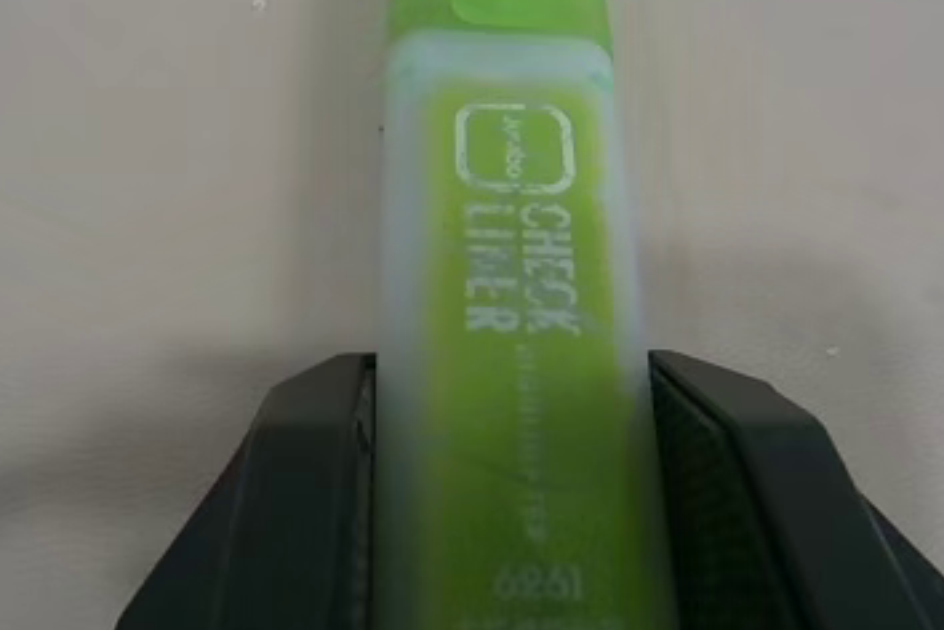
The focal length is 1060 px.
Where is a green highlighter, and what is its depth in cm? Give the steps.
Location: (524, 436)
Opposite edges: (382, 343), (641, 343)
Apparent span = 641 - 382 = 259 px
Physical span ≈ 2.3 cm
Depth = focal length * physical span / apparent span = 1060 * 2.3 / 259 = 9.4 cm
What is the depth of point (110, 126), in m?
0.12
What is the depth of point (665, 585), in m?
0.08
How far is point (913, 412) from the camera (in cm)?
11.3
